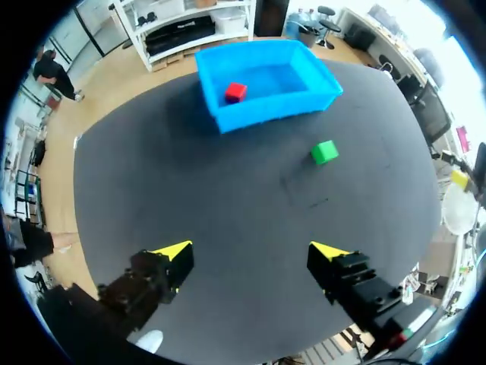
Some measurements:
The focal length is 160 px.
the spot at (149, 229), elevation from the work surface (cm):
0
